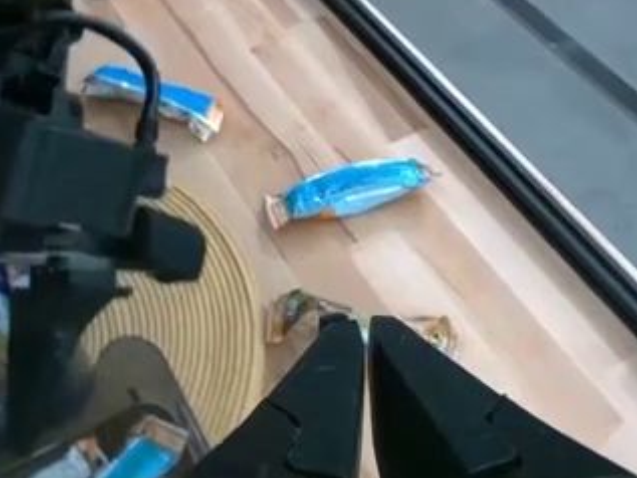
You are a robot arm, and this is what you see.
Input: Estimate the true distance between the spot at pixel (575, 402) and the spot at pixel (240, 452). I need it in cm.
Output: The distance of the spot at pixel (575, 402) from the spot at pixel (240, 452) is about 42.5 centimeters.
Input: From this vantage point, how far off is the spot at pixel (240, 452)? I need it in cm.
Output: The distance between the lens and the spot at pixel (240, 452) is 6.3 centimeters.
Input: How far back from the lens is the spot at pixel (575, 402)? I need it in cm.
Output: Looking through the camera, the spot at pixel (575, 402) is about 43.8 centimeters away.
Input: Where along the depth axis is the spot at pixel (559, 177), counting from the camera? I need it in cm.
Output: The distance between the camera and the spot at pixel (559, 177) comes out to 163.8 centimeters.
Input: Along the viewing direction, how far away is the spot at pixel (262, 173)? I need it in cm.
Output: Relative to the camera, the spot at pixel (262, 173) sits at a depth of 53.8 centimeters.
Input: Calculate the distance from the spot at pixel (559, 177) to the spot at pixel (77, 159). I need it in cm.
Output: The distance from the spot at pixel (559, 177) to the spot at pixel (77, 159) is 158.4 centimeters.
